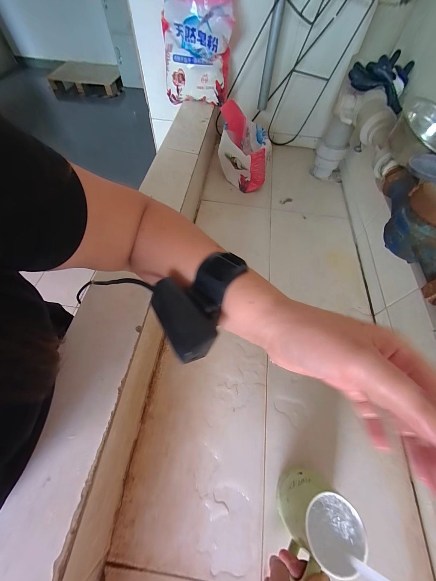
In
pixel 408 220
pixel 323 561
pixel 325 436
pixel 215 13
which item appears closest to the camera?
pixel 323 561

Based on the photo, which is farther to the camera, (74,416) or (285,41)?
(285,41)

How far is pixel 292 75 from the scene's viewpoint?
72.1 cm

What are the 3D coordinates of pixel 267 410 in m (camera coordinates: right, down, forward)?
(0.094, 0.228, 0.412)

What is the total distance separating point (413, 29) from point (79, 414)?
39.54 inches

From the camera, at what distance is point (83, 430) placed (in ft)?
0.886

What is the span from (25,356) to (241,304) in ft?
0.810

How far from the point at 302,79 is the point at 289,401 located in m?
0.994

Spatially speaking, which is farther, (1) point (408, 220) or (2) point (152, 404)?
(2) point (152, 404)

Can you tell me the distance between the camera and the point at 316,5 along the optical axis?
579 mm

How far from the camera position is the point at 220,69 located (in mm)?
662

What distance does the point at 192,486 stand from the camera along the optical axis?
0.355m

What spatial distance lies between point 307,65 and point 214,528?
47.13 inches

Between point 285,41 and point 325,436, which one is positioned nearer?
point 325,436

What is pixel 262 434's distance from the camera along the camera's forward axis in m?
0.393

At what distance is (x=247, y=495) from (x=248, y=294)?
37.7 cm

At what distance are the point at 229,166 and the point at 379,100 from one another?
385 millimetres

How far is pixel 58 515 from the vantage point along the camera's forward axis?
0.234 metres

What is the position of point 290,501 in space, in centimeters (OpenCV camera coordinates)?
(10.1, 29.4, 30.3)

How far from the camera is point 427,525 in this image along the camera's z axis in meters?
0.333

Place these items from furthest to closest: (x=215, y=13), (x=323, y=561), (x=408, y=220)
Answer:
(x=215, y=13) → (x=408, y=220) → (x=323, y=561)

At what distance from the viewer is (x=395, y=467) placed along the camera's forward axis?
380 millimetres

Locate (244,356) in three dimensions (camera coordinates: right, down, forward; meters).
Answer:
(0.056, 0.139, 0.456)
